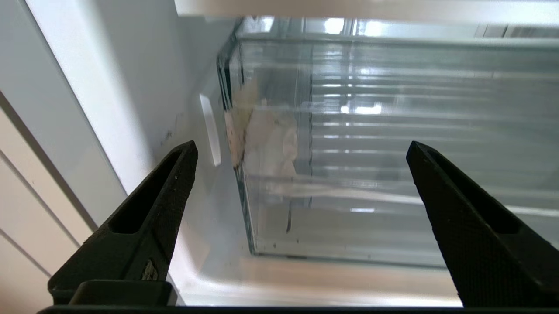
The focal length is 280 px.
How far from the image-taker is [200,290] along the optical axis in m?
0.19
